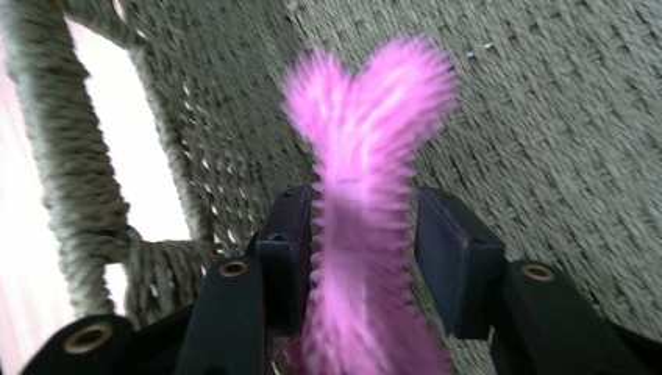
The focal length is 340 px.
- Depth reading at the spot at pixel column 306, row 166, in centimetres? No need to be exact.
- Roughly 18 centimeters.
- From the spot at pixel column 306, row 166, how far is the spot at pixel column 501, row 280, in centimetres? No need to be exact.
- Roughly 13 centimeters.
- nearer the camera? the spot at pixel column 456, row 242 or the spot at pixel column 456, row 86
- The spot at pixel column 456, row 242.
